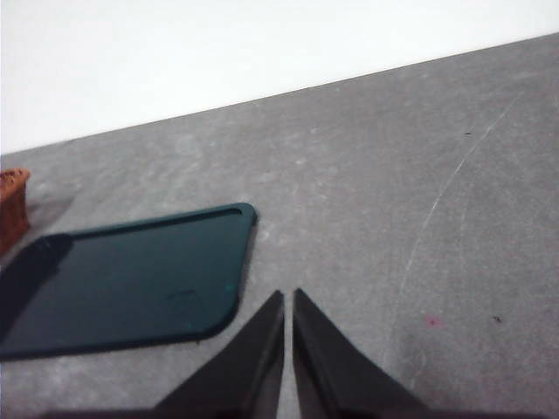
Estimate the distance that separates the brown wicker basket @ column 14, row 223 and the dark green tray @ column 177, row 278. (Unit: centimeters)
26.8

